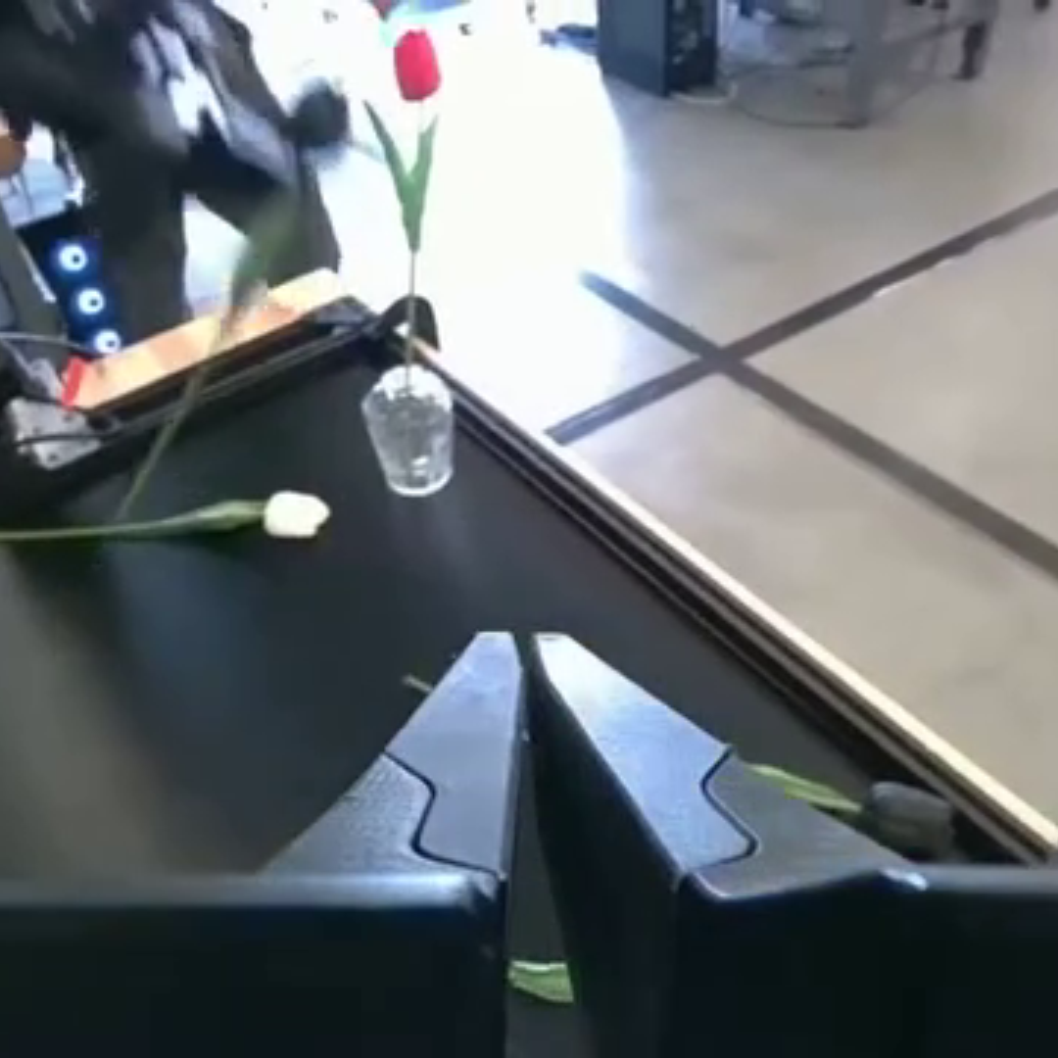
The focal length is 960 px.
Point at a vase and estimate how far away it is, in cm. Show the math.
Position in the image: (407, 401)
Opposite edges: (408, 365), (408, 495)
Span in pixels = 495 - 365 = 130 px
Physical span ≈ 10.2 cm
Depth = focal length · physical span / span in pixels = 960 · 10.2 / 130 = 75.3 cm
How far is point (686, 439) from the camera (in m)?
2.074
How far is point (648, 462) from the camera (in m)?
2.034
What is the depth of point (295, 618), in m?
0.690
